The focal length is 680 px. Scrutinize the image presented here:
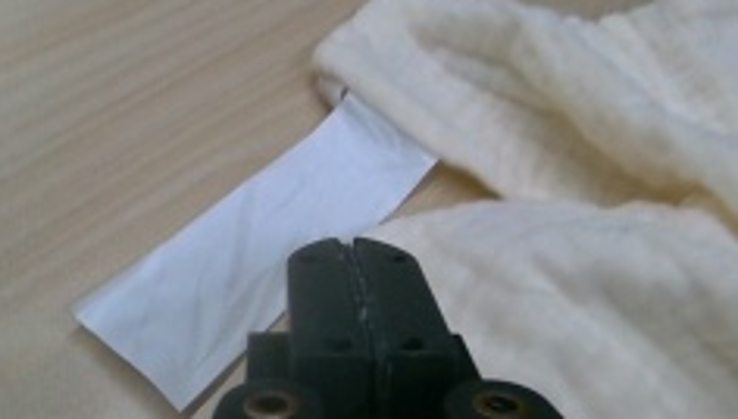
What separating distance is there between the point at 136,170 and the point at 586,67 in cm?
12.2

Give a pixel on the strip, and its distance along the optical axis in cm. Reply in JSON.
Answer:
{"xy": [261, 245], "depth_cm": 14.7}

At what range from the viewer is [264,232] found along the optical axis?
150mm

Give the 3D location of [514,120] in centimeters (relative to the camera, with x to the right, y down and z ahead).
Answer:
(4.0, -2.5, 19.9)

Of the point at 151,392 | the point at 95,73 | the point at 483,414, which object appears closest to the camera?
the point at 483,414

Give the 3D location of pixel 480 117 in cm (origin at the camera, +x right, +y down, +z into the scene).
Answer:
(3.0, -2.5, 19.6)

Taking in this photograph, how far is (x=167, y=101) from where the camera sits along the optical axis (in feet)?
0.548

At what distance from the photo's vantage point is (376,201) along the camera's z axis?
0.166 metres

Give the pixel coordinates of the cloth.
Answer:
(698, 254)

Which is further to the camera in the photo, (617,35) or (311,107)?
(617,35)

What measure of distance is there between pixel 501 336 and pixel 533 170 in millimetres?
72

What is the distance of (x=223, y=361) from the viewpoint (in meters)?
0.127

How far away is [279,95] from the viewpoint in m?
0.181

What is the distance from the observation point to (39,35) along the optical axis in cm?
16.6

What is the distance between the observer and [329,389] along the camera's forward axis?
7.6cm

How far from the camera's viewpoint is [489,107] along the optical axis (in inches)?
7.86

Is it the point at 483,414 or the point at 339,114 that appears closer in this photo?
the point at 483,414

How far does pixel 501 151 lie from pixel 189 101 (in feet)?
0.276

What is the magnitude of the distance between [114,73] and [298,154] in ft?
0.168
